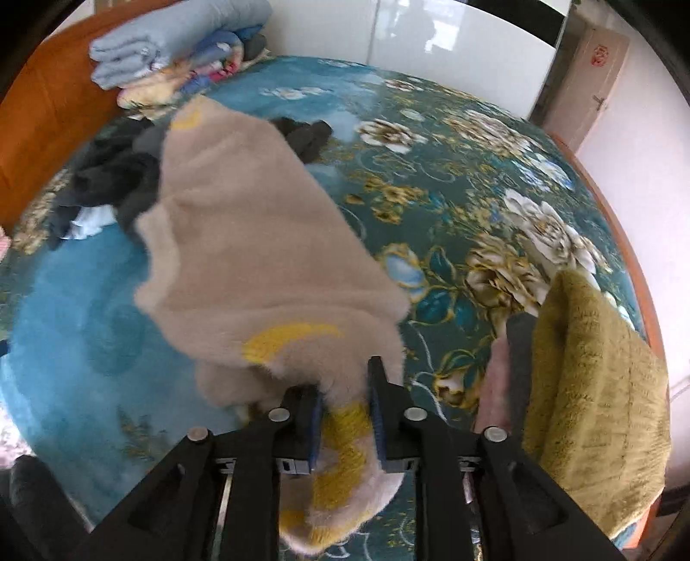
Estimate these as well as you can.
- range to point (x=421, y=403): 238 millimeters
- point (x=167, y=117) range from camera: 561 millimeters
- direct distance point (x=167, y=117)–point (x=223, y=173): 668 millimeters
